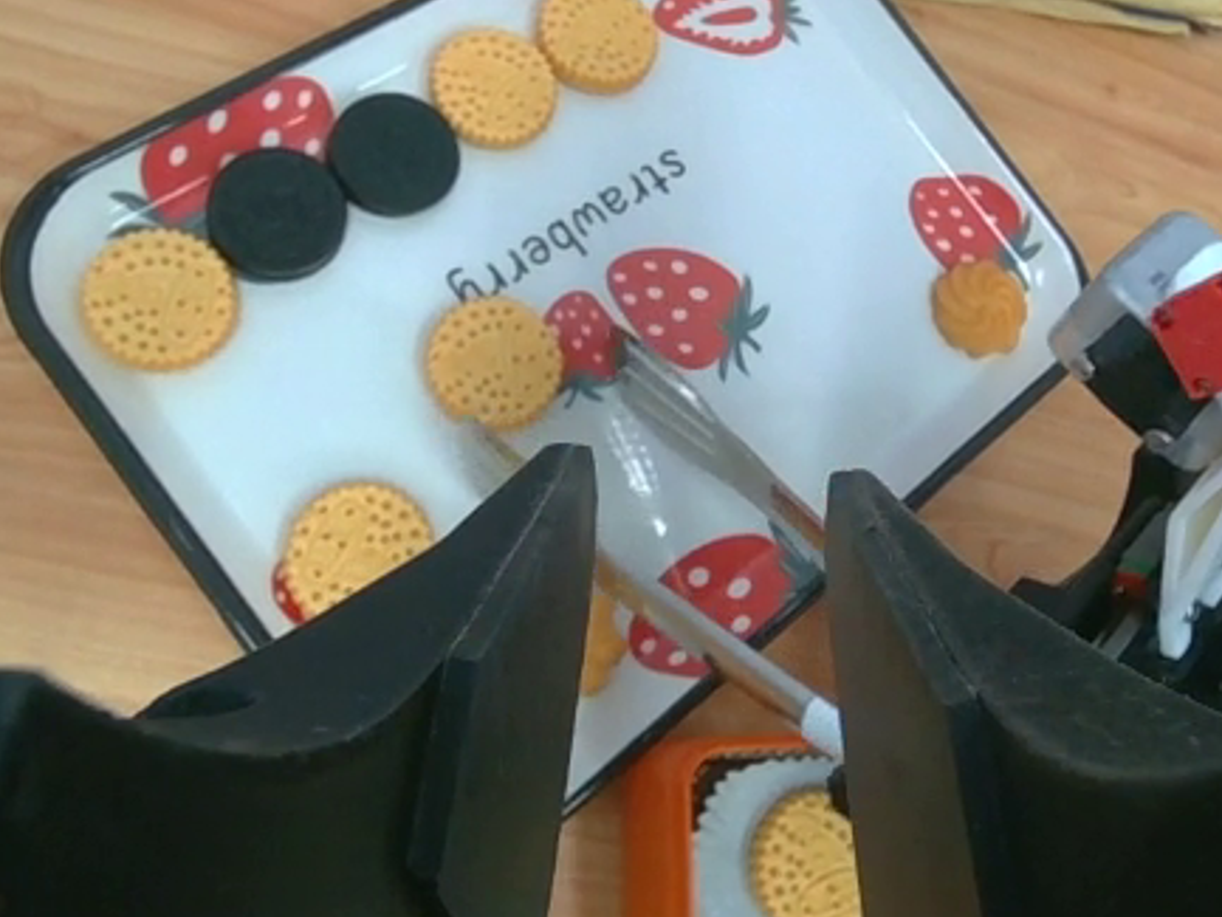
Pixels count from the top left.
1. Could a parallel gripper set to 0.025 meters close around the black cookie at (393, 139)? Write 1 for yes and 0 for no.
0
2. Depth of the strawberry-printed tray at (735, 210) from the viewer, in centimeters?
Roughly 48.8 centimeters from the viewpoint.
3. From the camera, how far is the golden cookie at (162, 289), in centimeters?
Estimated at 39.6 centimeters.
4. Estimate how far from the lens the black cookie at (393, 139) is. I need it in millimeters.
Its depth is about 438 millimeters.
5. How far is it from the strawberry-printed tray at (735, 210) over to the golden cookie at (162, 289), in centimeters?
I get 21.3 centimeters.
